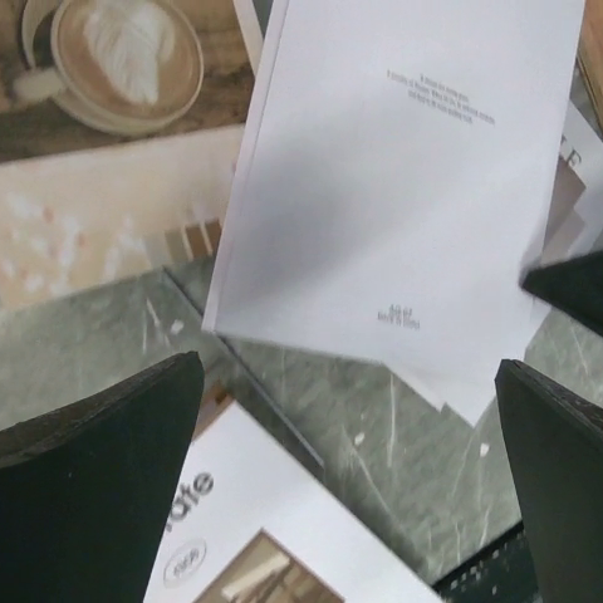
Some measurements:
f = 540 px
**Question:** How far ahead of the fingertips, along the gripper's axis, is the coffee-photo book at 83,94 (centimetres)? No need to be exact.
**Answer:** 14 cm

**Question:** What's the along-axis gap between the gripper tips and the plain white book at 387,214 (centimetres)? No need to be exact.
**Answer:** 13 cm

**Question:** Do we move right or left to line up with the coffee-photo book at 83,94?
**Answer:** Left

